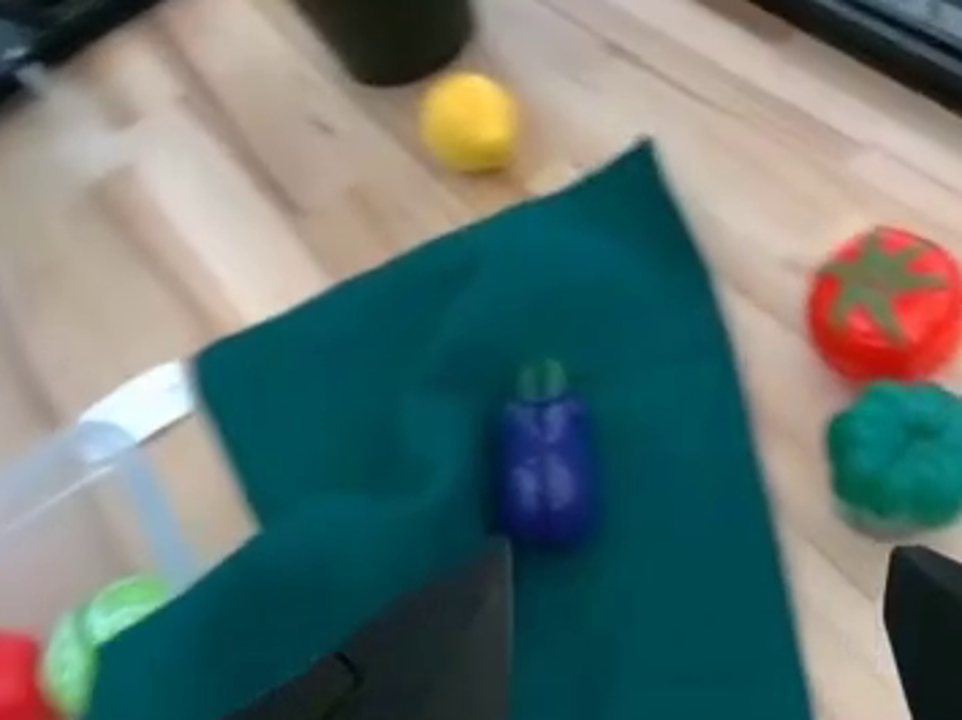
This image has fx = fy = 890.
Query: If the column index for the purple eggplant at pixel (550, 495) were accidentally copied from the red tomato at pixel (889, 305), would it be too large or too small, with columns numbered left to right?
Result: too large
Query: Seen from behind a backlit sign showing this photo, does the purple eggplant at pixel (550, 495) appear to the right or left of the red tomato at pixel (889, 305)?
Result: right
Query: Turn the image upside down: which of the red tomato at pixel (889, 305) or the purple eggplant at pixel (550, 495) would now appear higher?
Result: the purple eggplant
